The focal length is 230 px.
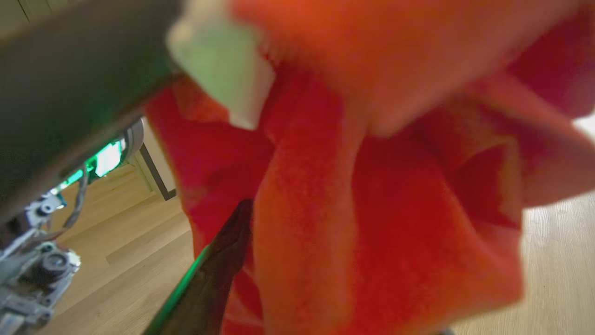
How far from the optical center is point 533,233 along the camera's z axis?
2.368 ft

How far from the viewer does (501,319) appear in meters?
0.523

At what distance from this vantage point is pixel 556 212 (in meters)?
0.776

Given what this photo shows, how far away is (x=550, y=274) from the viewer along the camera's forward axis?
0.594m
